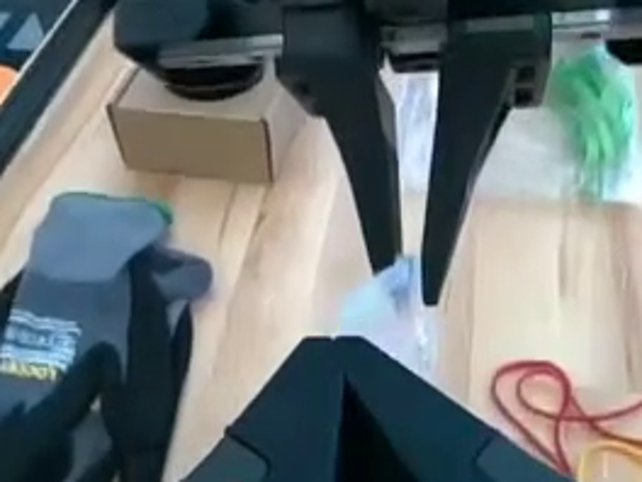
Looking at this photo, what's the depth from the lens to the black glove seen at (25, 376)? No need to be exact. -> 0.39 m.
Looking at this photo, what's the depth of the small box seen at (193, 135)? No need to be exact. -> 0.49 m.
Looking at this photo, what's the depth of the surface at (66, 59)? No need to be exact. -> 0.61 m.
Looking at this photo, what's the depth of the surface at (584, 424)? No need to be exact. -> 0.37 m.
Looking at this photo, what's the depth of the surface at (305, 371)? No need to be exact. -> 0.09 m.
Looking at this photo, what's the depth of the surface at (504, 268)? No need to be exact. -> 0.44 m.
